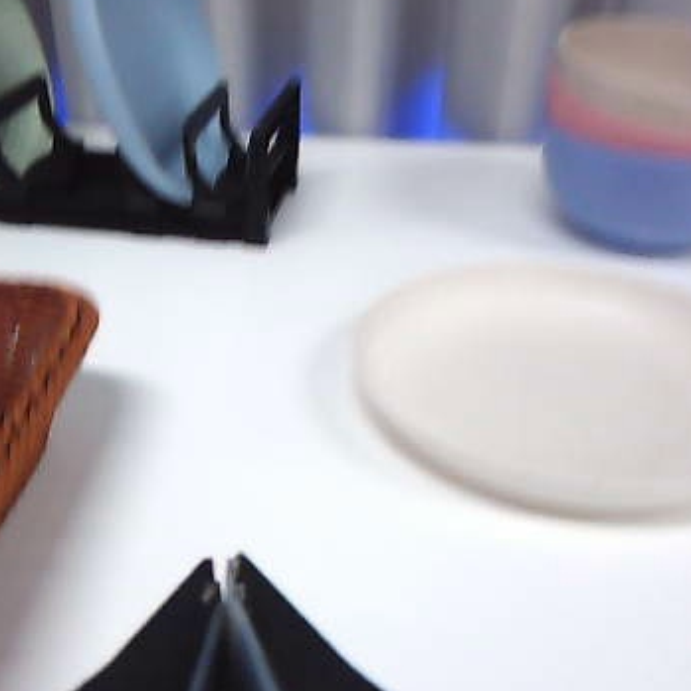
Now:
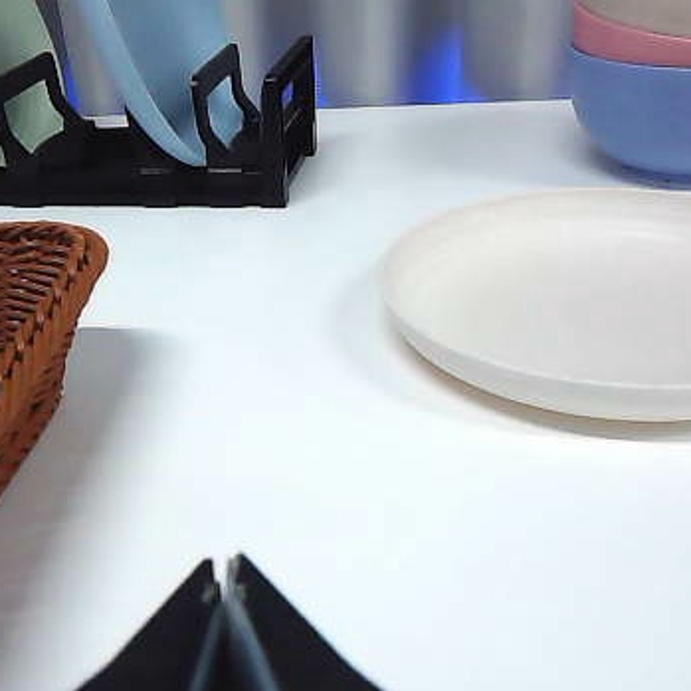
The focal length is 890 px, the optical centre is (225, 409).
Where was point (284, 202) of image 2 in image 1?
[265, 241]
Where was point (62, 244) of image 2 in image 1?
[55, 307]
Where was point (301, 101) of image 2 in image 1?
[286, 145]
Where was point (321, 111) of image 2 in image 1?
[305, 143]
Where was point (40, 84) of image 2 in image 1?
[32, 103]
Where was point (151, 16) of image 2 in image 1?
[146, 49]
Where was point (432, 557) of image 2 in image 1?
[387, 634]
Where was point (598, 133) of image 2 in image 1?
[567, 199]
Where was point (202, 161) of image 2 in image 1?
[188, 200]
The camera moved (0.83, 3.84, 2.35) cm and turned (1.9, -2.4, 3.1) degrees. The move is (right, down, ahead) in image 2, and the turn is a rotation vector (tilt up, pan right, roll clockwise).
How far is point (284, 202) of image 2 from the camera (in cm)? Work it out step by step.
Match in image 1: (265, 241)
Lens distortion: small
With the camera's turn undone = (265, 241) rotated by (-1.9, 2.4, -3.1) degrees = (294, 268)
Shift in y = 268 − 202 = 66 px
Pixels from centre = 268 − 409 = -141 px
Depth = (focal length × move down − pixels from centre × move ahead) / shift = (890 × 3.84 − (-141) × 2.35) / 66 = (3417.6 − (-331.35)) / 66 = 3748.95 / 66 = 56.8 cm
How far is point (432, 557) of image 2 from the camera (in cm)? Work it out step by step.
Match in image 1: (387, 634)
Lens distortion: small
With the camera's turn undone = (387, 634) rotated by (-1.9, 2.4, -3.1) degrees = (440, 658)
Shift in y = 658 − 557 = 101 px
Pixels from centre = 658 − 409 = 249 px
Depth = (focal length × move down − pixels from centre × move ahead) / shift = (890 × 3.84 − 249 × 2.35) / 101 = (3417.6 − 585.15) / 101 = 2832.45 / 101 = 28.0 cm
